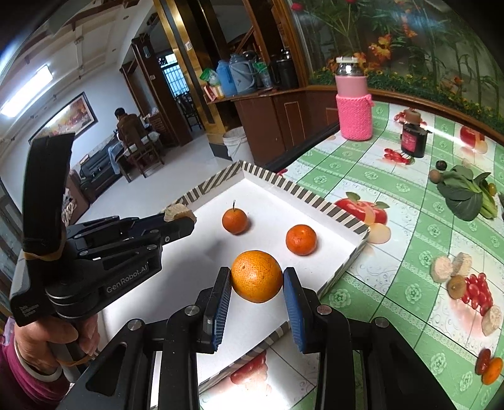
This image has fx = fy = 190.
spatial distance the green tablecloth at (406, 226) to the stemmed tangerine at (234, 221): 8.6 inches
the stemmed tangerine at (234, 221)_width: 1.2 inches
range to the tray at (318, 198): 8.3 inches
